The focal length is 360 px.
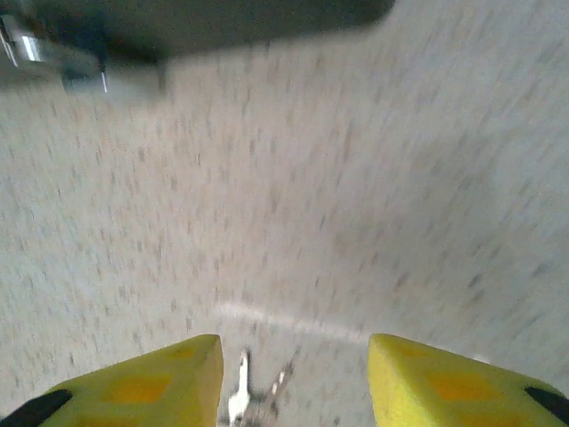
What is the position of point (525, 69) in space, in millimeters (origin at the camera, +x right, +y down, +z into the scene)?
(77, -46, 113)

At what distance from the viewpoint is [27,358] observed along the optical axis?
235mm

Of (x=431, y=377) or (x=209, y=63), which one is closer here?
(x=431, y=377)

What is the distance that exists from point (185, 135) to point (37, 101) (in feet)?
0.351

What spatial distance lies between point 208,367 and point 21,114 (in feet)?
0.699

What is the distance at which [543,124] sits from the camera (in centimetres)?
11.2

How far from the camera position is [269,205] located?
15.4cm

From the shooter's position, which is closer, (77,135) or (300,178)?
(300,178)

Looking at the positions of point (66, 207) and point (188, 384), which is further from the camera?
point (66, 207)

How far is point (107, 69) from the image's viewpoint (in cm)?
14.6

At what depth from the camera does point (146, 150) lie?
178 mm

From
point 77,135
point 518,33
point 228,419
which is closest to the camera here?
point 518,33

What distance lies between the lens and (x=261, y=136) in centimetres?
15.2

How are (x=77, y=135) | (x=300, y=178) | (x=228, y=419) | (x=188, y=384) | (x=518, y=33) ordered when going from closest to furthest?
(x=188, y=384) → (x=518, y=33) → (x=300, y=178) → (x=228, y=419) → (x=77, y=135)

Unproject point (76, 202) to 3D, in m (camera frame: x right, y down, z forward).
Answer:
(-0.117, -0.006, 0.201)

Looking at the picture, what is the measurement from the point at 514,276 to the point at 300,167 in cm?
8.6

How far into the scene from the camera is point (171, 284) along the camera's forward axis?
0.588 feet

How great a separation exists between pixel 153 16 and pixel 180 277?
0.370 feet

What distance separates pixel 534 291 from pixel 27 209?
0.264 m

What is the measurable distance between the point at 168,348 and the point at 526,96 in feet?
0.423

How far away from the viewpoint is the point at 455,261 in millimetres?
126

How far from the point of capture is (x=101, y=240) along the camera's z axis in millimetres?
196

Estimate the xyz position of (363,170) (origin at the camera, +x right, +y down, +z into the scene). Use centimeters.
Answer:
(3.0, -1.6, 13.7)
